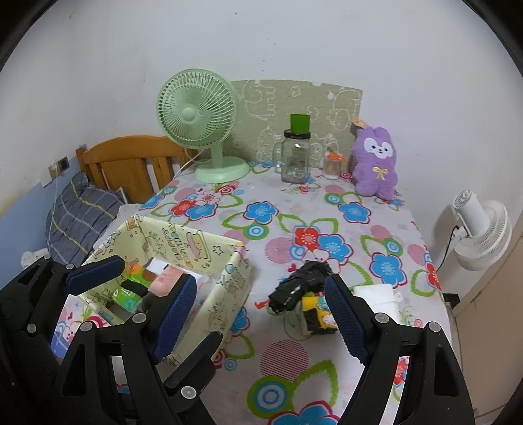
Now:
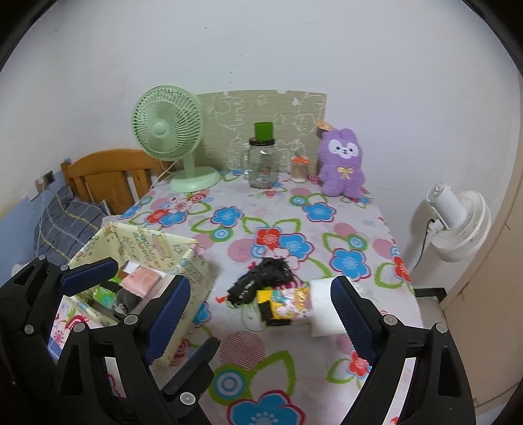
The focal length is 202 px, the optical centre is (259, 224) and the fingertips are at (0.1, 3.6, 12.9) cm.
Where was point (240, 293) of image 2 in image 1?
[285, 300]
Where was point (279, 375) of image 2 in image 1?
[322, 385]
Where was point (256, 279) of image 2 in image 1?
[302, 284]
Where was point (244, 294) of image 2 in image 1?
[288, 301]
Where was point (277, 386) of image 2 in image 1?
[319, 397]
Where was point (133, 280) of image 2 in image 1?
[163, 283]
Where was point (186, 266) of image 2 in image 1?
[232, 273]
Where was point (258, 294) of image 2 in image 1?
[303, 301]
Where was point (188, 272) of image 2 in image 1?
[234, 279]
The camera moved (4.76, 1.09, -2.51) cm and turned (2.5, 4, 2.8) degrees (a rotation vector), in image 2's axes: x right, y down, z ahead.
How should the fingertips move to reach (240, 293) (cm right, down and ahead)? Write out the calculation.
Same point in image 1: (285, 300)
Lens distortion: too large to triangulate
Estimated depth ~ 27.1 cm
Right of the camera ~ -2.8 cm
Down from the camera ~ 9.7 cm
Offset = (right, down, depth) - fingertips = (-2.8, 9.7, 27.1) - (0.1, 3.6, 12.9) = (-2.9, 6.1, 14.2) cm
Would closing now pinch that exact spot? no
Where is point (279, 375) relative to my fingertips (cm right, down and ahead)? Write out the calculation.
Same point in image 1: (322, 385)
Lens distortion: too large to triangulate
Estimated depth ~ 19.5 cm
Right of the camera ~ 2.4 cm
Down from the camera ~ 18.4 cm
Offset = (right, down, depth) - fingertips = (2.4, 18.4, 19.5) - (0.1, 3.6, 12.9) = (2.3, 14.8, 6.6) cm
Would closing now pinch that exact spot? no
